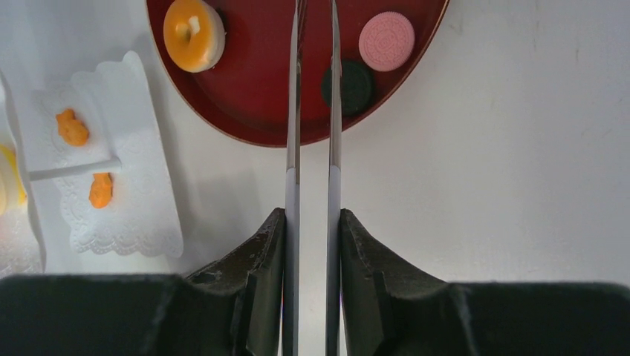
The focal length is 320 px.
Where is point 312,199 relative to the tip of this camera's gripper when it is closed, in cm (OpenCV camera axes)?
(-0.4, 0.4, 17.1)

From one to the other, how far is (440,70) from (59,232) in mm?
632

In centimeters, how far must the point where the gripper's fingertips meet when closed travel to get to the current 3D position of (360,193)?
15.5

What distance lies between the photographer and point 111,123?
42.3cm

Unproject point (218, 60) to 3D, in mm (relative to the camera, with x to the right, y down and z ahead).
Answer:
(-102, -122, 330)

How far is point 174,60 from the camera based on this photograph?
32.2 centimetres

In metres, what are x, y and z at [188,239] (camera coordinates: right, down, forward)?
(-0.165, 0.078, 0.408)

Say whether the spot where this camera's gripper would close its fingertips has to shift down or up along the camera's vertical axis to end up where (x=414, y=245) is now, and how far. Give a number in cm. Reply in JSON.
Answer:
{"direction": "down", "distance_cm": 4.3}

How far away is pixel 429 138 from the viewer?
0.264 m

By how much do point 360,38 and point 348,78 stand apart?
0.109 feet

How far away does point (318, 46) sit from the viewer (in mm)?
285

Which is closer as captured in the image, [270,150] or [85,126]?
[270,150]

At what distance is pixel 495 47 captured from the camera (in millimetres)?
232

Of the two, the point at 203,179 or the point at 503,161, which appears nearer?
the point at 503,161

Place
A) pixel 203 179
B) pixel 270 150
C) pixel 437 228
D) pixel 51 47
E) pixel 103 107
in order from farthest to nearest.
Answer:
pixel 51 47 → pixel 103 107 → pixel 203 179 → pixel 270 150 → pixel 437 228

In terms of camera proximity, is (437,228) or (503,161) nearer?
(503,161)

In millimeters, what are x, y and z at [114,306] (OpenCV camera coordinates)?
(-21, 13, 32)

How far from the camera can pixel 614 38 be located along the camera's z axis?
205mm

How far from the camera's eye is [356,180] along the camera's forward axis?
29.8 cm

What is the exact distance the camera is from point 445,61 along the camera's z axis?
24.8 centimetres

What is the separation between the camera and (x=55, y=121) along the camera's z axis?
0.475 meters

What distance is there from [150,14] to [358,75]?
9.06 inches

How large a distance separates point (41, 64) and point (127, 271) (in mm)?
332

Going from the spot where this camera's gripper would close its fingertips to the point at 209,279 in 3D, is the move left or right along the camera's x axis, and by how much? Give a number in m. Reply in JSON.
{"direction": "left", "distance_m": 0.023}

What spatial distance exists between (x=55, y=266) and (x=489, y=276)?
68.5 cm

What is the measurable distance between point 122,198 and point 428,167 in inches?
15.93

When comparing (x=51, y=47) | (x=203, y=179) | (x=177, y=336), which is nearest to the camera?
(x=177, y=336)
